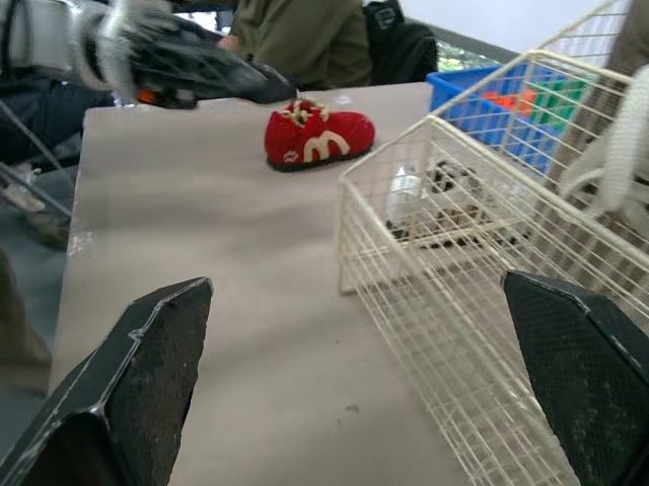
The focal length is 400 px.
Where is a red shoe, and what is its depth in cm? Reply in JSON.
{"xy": [307, 137], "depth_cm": 45.4}
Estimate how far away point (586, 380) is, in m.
0.07
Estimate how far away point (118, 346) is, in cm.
6.5
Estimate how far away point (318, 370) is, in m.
0.27
